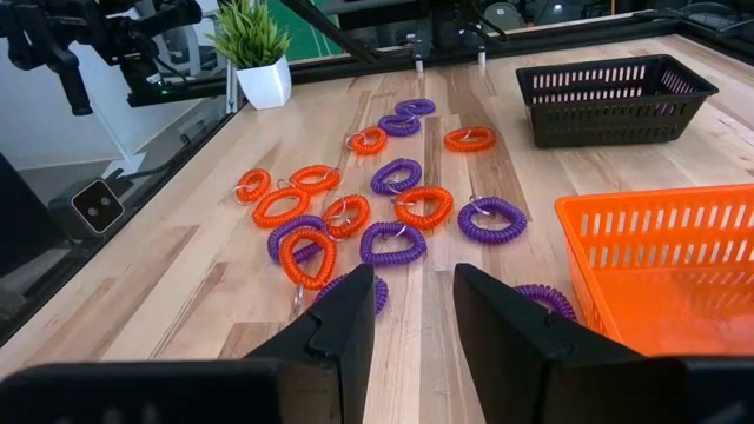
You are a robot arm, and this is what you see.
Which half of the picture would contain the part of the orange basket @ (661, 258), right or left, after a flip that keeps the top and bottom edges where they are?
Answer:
left
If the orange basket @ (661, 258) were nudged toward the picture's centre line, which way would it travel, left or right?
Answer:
left
